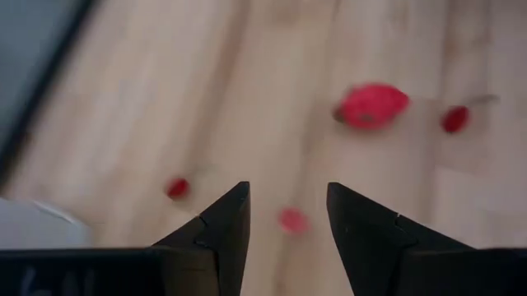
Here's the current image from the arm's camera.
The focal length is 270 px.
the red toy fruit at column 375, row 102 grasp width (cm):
5
